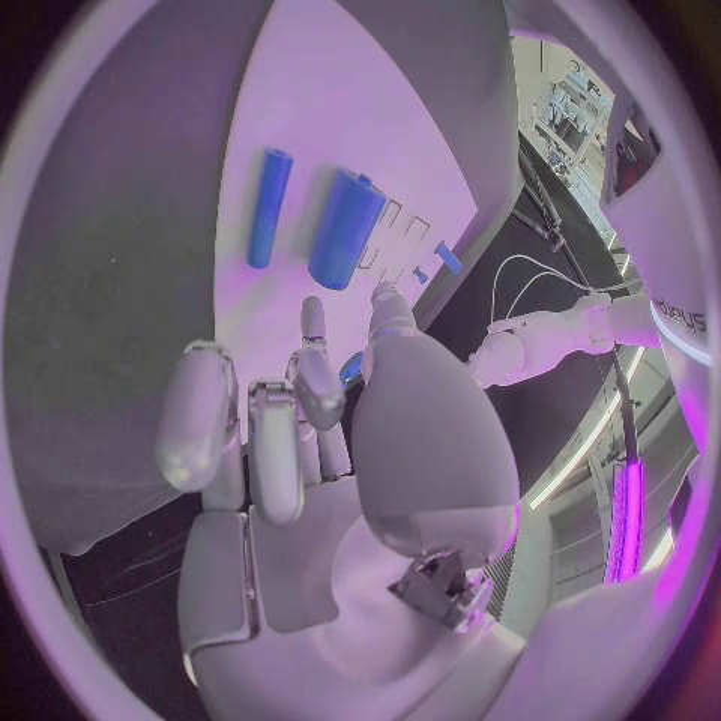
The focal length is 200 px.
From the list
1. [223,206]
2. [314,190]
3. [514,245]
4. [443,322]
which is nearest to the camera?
[223,206]

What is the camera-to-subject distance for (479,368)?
0.356 meters

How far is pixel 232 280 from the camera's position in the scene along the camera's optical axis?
0.352ft

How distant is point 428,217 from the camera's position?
0.208 metres

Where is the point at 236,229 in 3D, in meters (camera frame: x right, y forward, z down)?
(-0.062, 0.089, -0.056)

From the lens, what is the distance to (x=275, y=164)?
0.069m

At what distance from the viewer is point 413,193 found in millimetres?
162

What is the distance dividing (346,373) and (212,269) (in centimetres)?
29.9

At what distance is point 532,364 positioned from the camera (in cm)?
32.5

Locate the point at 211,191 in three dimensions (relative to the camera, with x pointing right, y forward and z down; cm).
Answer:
(-6.8, 6.9, -6.4)

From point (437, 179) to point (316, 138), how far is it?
0.149 metres

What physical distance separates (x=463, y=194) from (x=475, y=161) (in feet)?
0.143

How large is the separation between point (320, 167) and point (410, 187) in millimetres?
100

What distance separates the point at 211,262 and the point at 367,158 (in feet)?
0.362

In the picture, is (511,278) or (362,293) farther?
(511,278)

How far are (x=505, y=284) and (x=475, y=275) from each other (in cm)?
12.2

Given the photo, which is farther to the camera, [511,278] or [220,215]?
[511,278]

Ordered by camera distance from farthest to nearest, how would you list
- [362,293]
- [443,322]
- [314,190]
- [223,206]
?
[443,322] → [362,293] → [314,190] → [223,206]

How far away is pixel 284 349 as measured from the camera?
0.659 ft

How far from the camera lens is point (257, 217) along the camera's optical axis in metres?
0.083

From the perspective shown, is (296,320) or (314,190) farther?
(296,320)

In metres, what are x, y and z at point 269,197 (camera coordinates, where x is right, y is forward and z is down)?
(-0.039, 0.078, -0.060)

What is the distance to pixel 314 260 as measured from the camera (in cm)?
12.7
